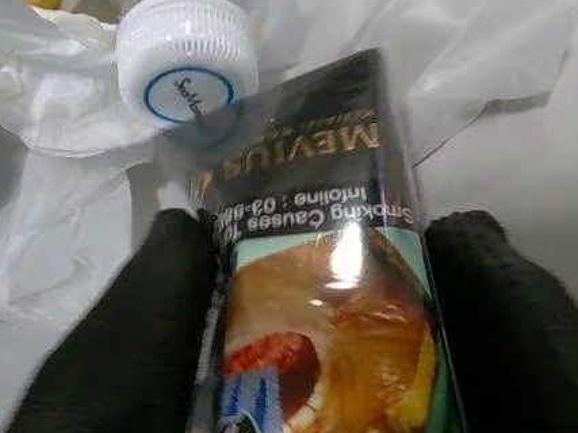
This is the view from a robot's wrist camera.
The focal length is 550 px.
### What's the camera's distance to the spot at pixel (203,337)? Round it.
3 in.

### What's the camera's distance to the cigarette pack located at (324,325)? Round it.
3 in.

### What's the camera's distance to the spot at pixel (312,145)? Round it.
4 in.

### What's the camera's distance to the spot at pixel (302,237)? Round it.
3 in.

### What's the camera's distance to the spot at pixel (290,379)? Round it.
3 in.

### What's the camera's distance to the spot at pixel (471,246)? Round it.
3 in.

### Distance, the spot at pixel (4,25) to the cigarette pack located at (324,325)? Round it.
3 in.

